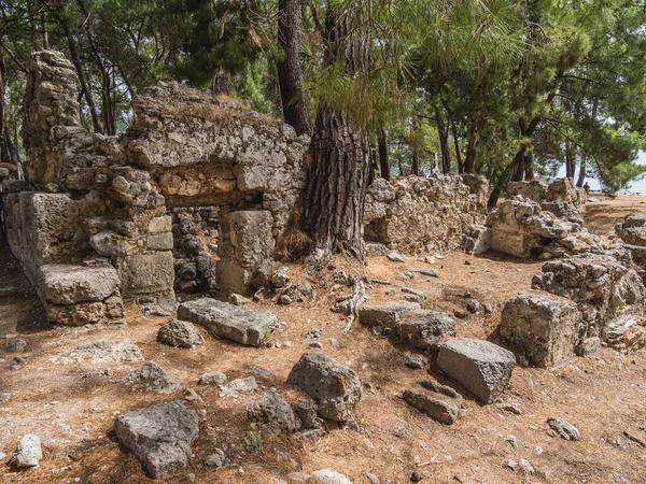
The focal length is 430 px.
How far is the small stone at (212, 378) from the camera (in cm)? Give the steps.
Edge pixels: (198, 378), (227, 378)
True size ≈ 20.6 cm
Size in pixels = 227 − 198 = 29 px
Depth = focal length × true size ÷ size in pixels = 430 × 20.6 ÷ 29 = 305.4 cm
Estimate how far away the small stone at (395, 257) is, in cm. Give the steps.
Edge pixels: (386, 256), (404, 258)
True size ≈ 30.3 cm
Size in pixels = √((404 − 386)² + (258 − 256)²) = 18 px
Depth = focal length × true size ÷ size in pixels = 430 × 30.3 ÷ 18 = 723.8 cm
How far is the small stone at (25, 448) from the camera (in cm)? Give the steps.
Edge pixels: (28, 433), (28, 467)
True size ≈ 16.3 cm
Size in pixels = 467 − 433 = 34 px
Depth = focal length × true size ÷ size in pixels = 430 × 16.3 ÷ 34 = 206.1 cm
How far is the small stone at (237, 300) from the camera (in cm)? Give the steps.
Edge pixels: (228, 297), (249, 302)
True size ≈ 27.7 cm
Size in pixels = √((249 − 228)² + (302 − 297)²) = 22 px
Depth = focal length × true size ÷ size in pixels = 430 × 27.7 ÷ 22 = 541.4 cm
